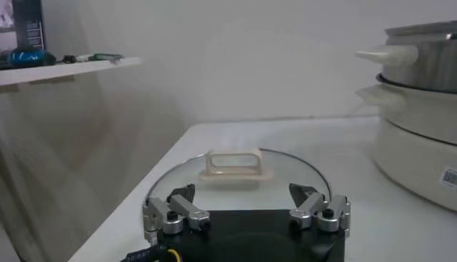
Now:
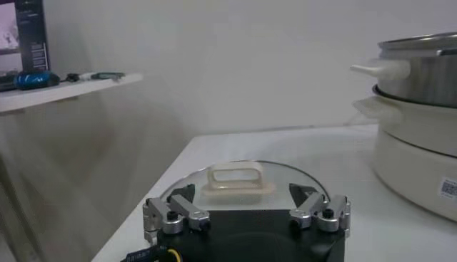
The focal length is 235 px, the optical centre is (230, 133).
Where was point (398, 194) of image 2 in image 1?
[398, 184]
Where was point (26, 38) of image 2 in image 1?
[21, 17]
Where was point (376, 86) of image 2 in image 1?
[380, 74]
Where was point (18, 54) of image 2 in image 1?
[13, 33]
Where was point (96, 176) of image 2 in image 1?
[92, 161]
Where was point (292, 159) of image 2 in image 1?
[291, 147]
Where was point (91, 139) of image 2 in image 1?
[88, 124]
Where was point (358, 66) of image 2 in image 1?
[364, 52]
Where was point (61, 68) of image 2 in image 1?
[57, 51]
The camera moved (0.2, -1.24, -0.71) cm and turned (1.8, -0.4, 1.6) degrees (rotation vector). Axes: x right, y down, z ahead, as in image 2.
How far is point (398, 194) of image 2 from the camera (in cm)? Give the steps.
In image 1: (398, 184)
Lens distortion: small
With the camera's turn undone = (398, 184) rotated by (-1.8, 0.4, -1.6) degrees = (403, 187)
Shift in y = 187 - 194 = -7 px, too small to triangulate
Depth ~ 35.2 cm
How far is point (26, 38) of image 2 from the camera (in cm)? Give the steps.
In image 1: (21, 17)
Lens distortion: small
With the camera's turn undone = (21, 17) rotated by (-1.8, 0.4, -1.6) degrees = (24, 32)
Shift in y = 32 - 38 = -6 px, too small to triangulate
Depth ~ 60.1 cm
